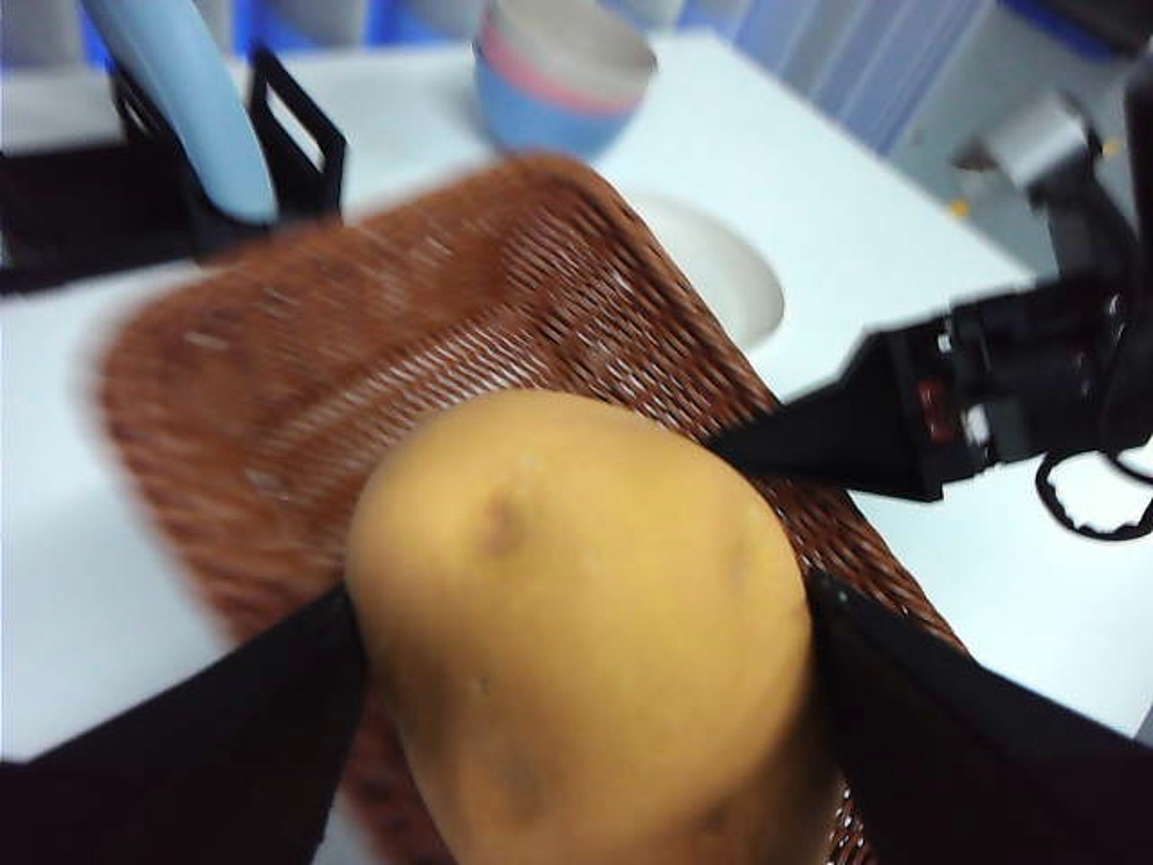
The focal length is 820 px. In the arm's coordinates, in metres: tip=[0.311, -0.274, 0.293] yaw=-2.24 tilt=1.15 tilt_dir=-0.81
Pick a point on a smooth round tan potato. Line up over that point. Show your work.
Smooth round tan potato: pixel (595, 631)
Spot straight below the gripper: (589, 599)
Error right in the picture: about -0.008 m
Error up in the picture: about -0.023 m
Picture right, in the arm's axes = (cos(yaw), sin(yaw)) = (cos(-2.24), sin(-2.24)) = (-0.620, -0.784)
Picture up, in the arm's axes = (-sin(yaw), cos(yaw)) = (0.784, -0.620)
Move = error right * picture right + error up * picture up = -0.008 * (-0.620, -0.784) + (-0.023) * (0.784, -0.620) = (-0.013, 0.021) m
New position = tip + move = (0.311, -0.274) + (-0.013, 0.021) = (0.298, -0.253) m
Distance to move = sqrt((-0.013)^2 + 0.021^2) = 0.025 m
Lined up to begin with (within 0.02 m)? 0.025 >= 0.02, so no
